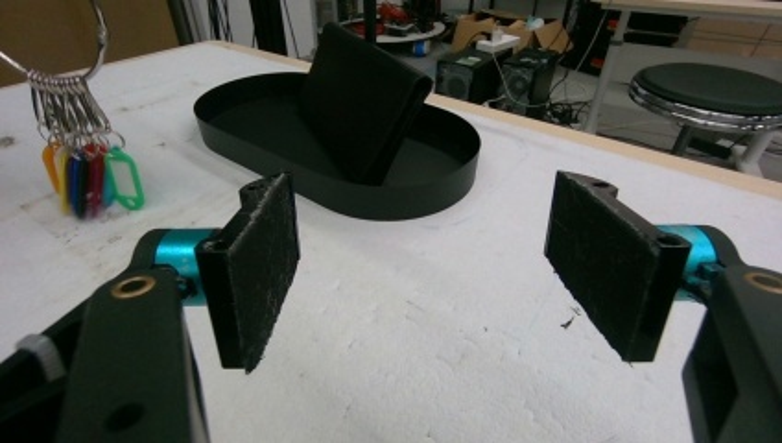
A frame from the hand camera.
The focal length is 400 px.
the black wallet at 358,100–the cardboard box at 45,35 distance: 74.1 inches
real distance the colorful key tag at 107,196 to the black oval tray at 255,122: 6.7 inches
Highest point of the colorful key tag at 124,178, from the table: 1.6 inches
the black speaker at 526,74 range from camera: 62.8 inches
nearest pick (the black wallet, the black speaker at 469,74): the black wallet
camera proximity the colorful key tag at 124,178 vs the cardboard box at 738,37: the colorful key tag
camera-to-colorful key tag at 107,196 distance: 11.6 inches
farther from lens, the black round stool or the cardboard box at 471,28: the cardboard box
